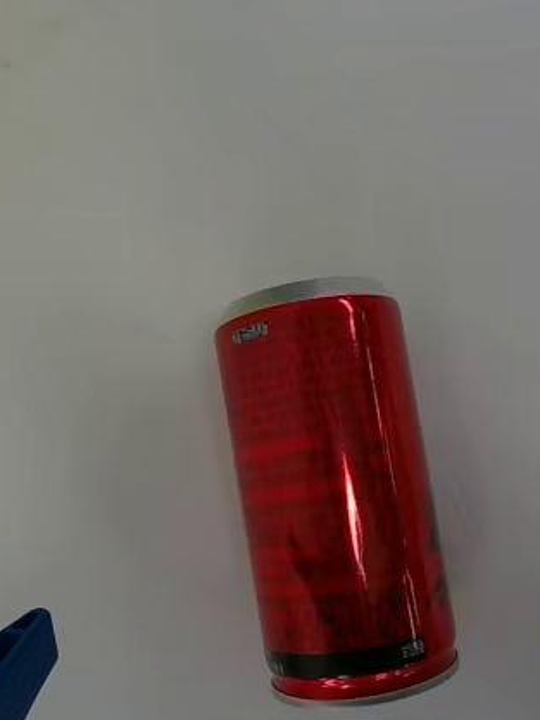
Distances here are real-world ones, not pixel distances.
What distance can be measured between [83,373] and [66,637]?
0.09 meters

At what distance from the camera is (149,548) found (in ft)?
0.70

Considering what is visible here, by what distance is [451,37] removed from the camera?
0.22m

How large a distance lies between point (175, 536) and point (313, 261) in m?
0.10

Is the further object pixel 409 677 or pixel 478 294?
pixel 478 294

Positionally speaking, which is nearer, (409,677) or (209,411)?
(409,677)

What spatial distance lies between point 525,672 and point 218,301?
0.490 feet

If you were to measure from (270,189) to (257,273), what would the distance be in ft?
0.09

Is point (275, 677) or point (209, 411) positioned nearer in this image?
point (275, 677)

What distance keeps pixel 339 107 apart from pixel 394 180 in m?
0.03

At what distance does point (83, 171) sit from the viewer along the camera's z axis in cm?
23.7

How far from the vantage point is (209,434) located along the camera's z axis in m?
0.22

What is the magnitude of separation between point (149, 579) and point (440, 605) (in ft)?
0.31

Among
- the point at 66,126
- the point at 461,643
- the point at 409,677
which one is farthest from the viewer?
the point at 66,126

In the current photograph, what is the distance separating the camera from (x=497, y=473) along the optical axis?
0.20 metres

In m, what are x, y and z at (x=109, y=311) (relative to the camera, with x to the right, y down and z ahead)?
(-0.052, -0.015, 0.229)

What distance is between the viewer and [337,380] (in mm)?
166

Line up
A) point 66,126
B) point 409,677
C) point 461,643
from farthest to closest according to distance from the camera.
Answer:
point 66,126 > point 461,643 > point 409,677

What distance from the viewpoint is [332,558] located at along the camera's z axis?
0.16 m

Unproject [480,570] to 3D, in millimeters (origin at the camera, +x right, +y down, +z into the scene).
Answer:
(64, 64, 197)

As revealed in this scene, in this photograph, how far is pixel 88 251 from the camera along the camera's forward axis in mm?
233

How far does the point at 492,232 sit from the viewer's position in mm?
211

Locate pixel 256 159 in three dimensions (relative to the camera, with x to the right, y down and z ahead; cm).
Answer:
(-0.4, -6.4, 22.8)
